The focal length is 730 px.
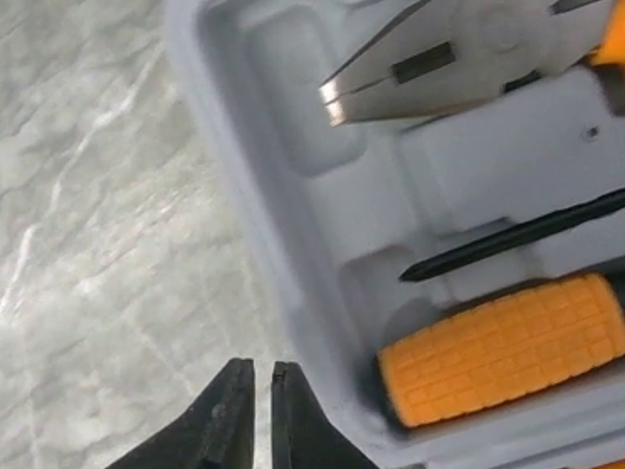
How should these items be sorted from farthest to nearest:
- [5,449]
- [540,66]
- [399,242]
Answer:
[5,449], [399,242], [540,66]

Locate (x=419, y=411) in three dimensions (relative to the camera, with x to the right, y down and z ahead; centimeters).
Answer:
(2.4, 4.0, 16.3)

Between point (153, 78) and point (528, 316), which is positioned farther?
point (153, 78)

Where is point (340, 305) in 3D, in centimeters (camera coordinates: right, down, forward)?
(0.6, 1.7, 17.5)

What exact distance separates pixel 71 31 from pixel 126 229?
5.1cm

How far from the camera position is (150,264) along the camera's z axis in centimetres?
19.2

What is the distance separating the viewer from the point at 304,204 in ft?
0.567

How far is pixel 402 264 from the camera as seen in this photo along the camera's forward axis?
17.3 cm

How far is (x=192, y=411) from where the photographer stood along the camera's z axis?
10.9 cm

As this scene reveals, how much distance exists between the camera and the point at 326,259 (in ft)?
0.571

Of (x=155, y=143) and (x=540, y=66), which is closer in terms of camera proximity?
(x=540, y=66)

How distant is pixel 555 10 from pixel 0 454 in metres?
0.187

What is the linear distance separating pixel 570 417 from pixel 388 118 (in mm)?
77

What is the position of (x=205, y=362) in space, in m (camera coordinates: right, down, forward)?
(-0.029, 0.035, 0.195)

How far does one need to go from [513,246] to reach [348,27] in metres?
0.060

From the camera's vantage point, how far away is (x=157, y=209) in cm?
18.9

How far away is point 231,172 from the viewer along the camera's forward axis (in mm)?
160

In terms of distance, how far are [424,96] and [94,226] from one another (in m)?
0.093

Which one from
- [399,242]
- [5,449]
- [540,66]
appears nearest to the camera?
[540,66]

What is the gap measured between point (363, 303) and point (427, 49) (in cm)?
6.0

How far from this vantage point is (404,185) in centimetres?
16.9

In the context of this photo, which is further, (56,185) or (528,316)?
(56,185)

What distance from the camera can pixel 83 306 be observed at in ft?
0.643
